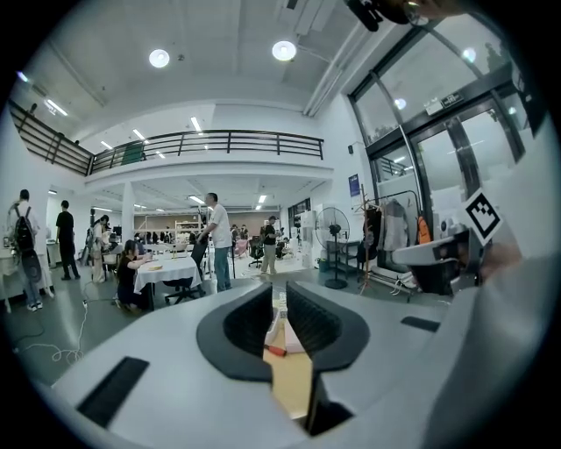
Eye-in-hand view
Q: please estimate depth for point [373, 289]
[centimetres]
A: Depth: 169.6 centimetres.
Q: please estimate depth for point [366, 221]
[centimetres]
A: Depth: 179.9 centimetres.
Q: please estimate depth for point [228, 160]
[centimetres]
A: Depth: 265.9 centimetres.
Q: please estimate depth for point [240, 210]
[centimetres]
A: Depth: 552.7 centimetres.
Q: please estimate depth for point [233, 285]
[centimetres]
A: Depth: 245.1 centimetres.
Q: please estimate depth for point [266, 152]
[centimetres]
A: Depth: 315.7 centimetres.
